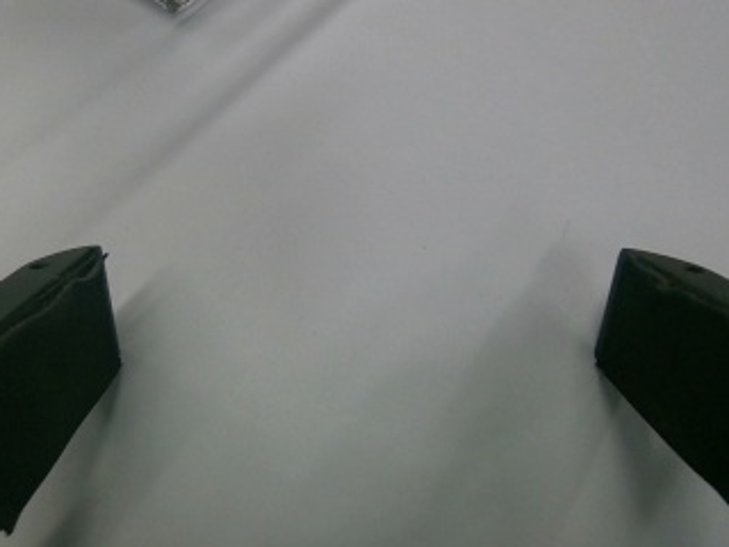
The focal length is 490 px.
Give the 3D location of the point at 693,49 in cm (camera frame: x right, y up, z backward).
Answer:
(8.7, 6.0, -13.8)

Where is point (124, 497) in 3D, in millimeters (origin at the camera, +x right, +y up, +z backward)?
(-42, -39, -82)

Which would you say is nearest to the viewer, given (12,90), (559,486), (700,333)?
(700,333)

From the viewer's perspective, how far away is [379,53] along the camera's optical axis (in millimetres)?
128

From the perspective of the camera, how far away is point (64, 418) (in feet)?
0.221

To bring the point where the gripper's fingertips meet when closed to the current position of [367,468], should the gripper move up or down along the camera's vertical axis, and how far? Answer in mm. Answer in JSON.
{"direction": "down", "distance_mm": 28}

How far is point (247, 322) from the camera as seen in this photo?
96 millimetres

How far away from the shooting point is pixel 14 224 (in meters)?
0.100

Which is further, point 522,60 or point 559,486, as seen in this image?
point 522,60

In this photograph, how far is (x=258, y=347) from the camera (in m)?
0.095

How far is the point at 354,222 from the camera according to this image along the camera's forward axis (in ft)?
0.353

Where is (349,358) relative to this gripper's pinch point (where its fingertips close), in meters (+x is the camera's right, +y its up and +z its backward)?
(-0.004, -0.010, 0.018)

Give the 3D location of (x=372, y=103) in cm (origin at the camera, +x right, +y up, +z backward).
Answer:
(0.2, 4.2, -12.1)

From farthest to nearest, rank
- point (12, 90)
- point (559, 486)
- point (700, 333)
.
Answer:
point (12, 90)
point (559, 486)
point (700, 333)

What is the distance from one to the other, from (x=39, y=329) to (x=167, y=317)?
3.3cm

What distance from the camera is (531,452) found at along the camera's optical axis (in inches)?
3.61

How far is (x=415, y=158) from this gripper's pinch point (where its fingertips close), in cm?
3.5

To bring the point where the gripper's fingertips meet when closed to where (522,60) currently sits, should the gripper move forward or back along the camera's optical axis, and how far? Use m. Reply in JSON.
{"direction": "forward", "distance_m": 0.018}

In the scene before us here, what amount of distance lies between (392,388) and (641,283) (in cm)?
4.5

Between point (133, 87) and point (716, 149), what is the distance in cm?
14.2

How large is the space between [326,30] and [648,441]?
11.9 centimetres

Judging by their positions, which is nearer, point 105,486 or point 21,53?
point 105,486

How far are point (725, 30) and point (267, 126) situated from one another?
0.128 metres

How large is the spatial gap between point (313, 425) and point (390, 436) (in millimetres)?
14

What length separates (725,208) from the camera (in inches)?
4.63

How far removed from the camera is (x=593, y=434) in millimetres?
94
